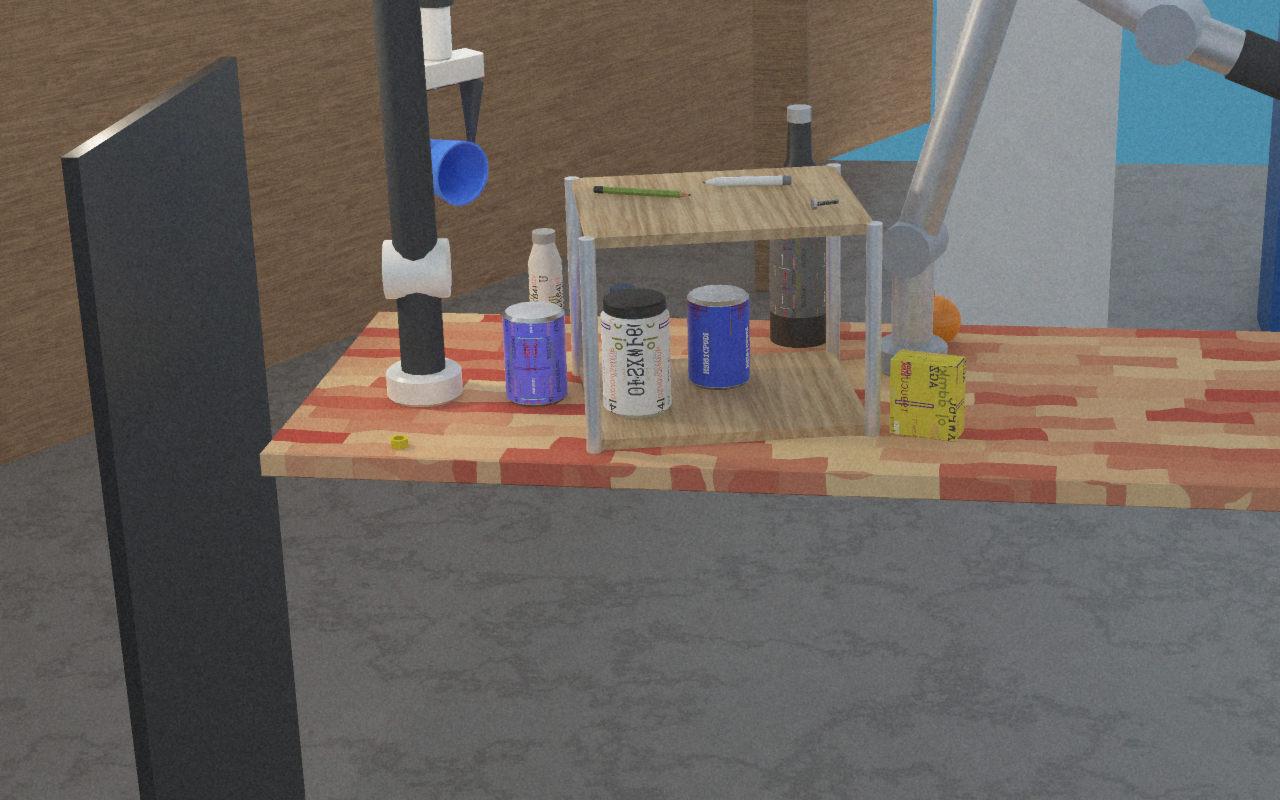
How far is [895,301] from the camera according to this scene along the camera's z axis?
263.4 centimetres

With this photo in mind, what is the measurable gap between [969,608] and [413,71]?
6.426 ft

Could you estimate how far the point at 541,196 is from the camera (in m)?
6.078

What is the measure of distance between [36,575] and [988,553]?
1.865 metres

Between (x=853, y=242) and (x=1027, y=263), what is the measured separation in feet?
5.375

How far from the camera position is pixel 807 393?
101.26 inches

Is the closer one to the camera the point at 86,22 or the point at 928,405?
the point at 928,405

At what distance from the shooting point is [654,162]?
253.72 inches

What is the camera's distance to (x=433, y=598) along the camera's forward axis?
13.589 ft

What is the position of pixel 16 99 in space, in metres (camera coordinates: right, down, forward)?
(-1.334, -0.643, 4.674)

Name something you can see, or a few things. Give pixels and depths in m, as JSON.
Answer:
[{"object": "can", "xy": [718, 337], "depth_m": 2.563}, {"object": "pencil", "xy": [639, 192], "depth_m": 2.520}]

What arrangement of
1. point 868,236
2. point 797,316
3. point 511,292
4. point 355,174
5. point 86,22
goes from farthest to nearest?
point 511,292, point 355,174, point 86,22, point 797,316, point 868,236

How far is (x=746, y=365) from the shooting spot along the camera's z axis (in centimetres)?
259.5

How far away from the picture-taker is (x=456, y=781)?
3506 mm

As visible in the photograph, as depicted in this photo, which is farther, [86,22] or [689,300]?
[86,22]

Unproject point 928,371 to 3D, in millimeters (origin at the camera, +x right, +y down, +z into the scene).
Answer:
(321, -32, 2432)

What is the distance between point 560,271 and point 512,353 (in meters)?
0.282

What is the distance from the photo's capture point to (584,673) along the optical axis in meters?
3.841
